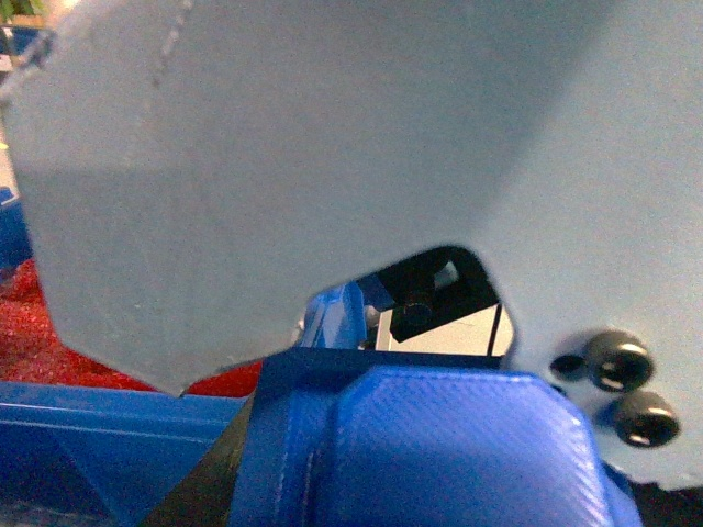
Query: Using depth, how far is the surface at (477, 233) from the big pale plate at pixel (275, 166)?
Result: About 3.6 centimetres.
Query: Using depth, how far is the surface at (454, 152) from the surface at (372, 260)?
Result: About 2.2 centimetres.
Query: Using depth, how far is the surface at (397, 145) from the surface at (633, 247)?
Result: About 4.0 centimetres.
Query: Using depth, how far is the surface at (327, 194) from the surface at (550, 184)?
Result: About 3.5 centimetres.
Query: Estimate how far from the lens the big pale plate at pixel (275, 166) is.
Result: 5.1 centimetres, roughly.
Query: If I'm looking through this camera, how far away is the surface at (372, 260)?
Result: That's 7.7 centimetres.
